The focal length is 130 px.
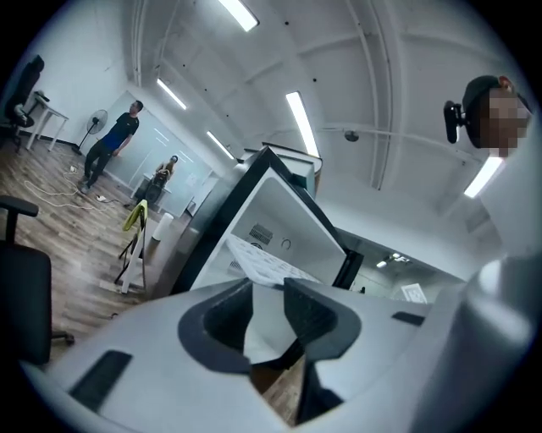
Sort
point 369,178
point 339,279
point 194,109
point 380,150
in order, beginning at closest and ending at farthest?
point 339,279 < point 380,150 < point 369,178 < point 194,109

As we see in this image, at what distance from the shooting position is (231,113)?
3.132 metres

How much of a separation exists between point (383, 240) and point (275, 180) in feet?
9.828

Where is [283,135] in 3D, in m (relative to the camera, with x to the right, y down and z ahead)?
(0.338, -2.111, 3.033)

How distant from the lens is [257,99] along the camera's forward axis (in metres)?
2.359

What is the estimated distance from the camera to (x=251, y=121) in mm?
3124

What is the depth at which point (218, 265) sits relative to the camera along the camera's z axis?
0.356 meters

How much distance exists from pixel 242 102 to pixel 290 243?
12.394 feet

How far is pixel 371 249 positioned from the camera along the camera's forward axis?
11.241ft

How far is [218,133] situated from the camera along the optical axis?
3.959 meters

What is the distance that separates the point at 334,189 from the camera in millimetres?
3001

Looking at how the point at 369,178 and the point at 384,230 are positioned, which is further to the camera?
the point at 369,178

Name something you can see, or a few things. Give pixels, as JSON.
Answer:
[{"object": "shelf", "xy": [264, 267]}]

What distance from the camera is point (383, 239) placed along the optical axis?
207.1 cm

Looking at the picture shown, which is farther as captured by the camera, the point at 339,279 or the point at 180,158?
the point at 180,158

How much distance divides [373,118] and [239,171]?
2.635m

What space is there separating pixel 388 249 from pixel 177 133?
662.4 cm

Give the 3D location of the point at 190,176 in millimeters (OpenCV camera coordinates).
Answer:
(-2927, -1458, 4169)
